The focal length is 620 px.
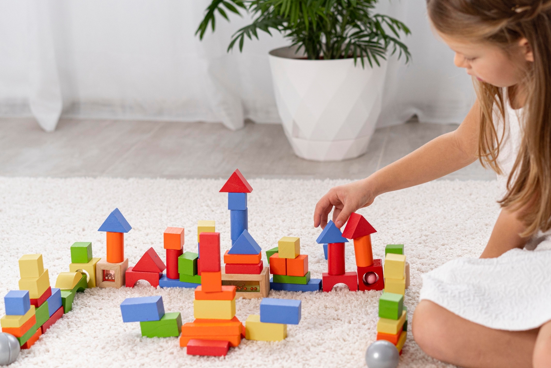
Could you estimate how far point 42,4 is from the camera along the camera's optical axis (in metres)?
2.27

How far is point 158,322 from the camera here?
2.84ft

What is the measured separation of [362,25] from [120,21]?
0.92 m

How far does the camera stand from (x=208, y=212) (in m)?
1.42

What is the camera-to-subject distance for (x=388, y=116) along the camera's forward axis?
2.29 m

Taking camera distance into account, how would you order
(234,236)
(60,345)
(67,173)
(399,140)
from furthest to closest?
1. (399,140)
2. (67,173)
3. (234,236)
4. (60,345)

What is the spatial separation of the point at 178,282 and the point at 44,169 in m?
0.96

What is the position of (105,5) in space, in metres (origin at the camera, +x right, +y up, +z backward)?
(-0.65, 0.68, -2.33)

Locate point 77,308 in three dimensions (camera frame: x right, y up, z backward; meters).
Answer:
(-0.31, -0.20, -0.97)

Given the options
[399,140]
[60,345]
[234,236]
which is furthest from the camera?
[399,140]

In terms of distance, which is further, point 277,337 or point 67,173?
point 67,173

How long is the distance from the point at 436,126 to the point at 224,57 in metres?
0.82

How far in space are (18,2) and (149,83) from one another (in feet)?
1.91

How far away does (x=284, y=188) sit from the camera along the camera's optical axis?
5.12 ft

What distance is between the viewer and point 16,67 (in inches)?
95.7

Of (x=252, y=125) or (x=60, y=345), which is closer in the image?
(x=60, y=345)

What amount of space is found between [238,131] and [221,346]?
149 cm

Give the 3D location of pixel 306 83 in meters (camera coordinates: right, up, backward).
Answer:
(0.09, 0.29, -1.79)

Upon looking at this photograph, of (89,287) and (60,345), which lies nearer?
(60,345)

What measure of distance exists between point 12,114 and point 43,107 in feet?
0.88

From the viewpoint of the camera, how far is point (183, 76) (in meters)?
2.39

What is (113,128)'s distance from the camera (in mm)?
2292

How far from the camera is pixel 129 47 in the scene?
2.38 meters
